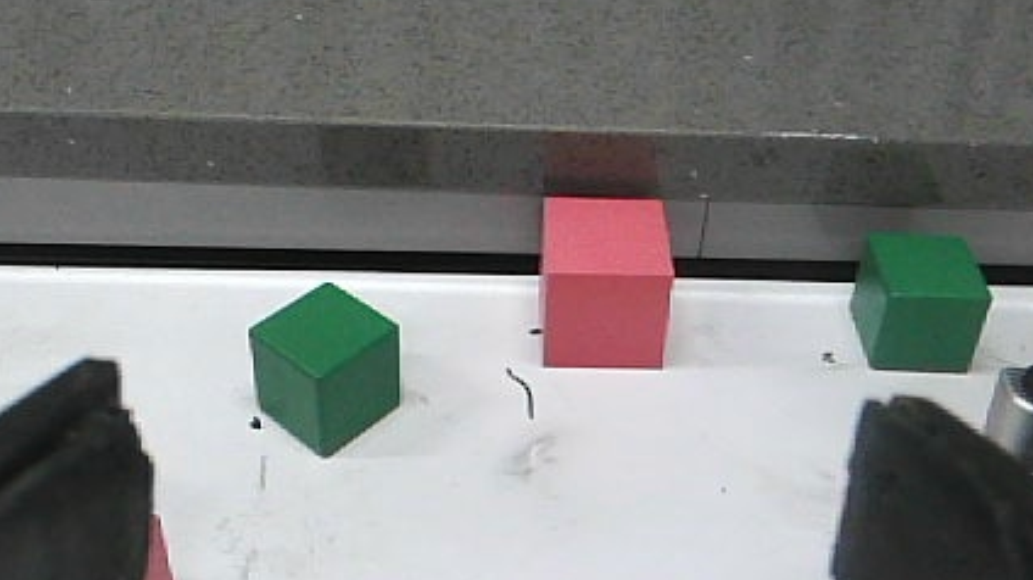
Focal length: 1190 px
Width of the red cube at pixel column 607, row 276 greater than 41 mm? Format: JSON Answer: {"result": true}
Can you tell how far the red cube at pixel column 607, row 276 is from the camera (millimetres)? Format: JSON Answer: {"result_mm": 547}
